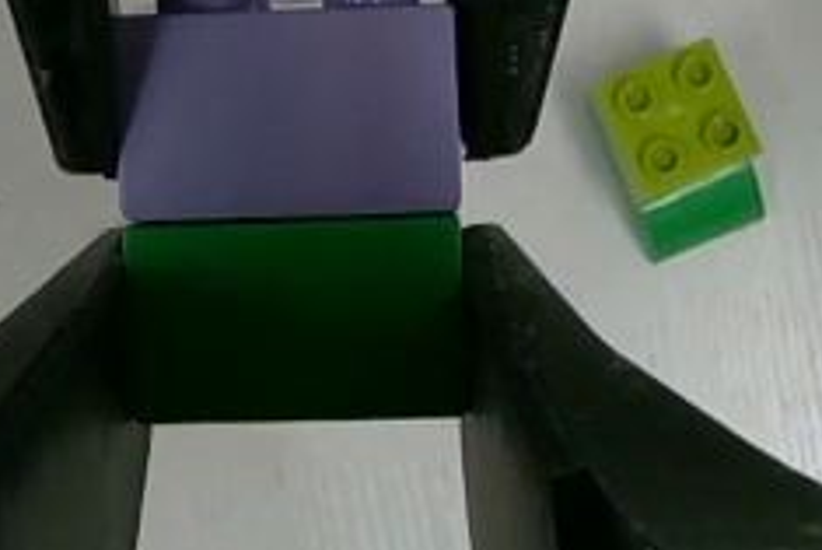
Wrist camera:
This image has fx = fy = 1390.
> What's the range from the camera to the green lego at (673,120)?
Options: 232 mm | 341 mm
341 mm
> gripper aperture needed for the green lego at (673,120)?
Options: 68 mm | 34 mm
34 mm
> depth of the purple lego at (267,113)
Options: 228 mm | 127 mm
127 mm
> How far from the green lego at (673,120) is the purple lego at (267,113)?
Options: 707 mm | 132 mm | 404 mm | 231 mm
231 mm
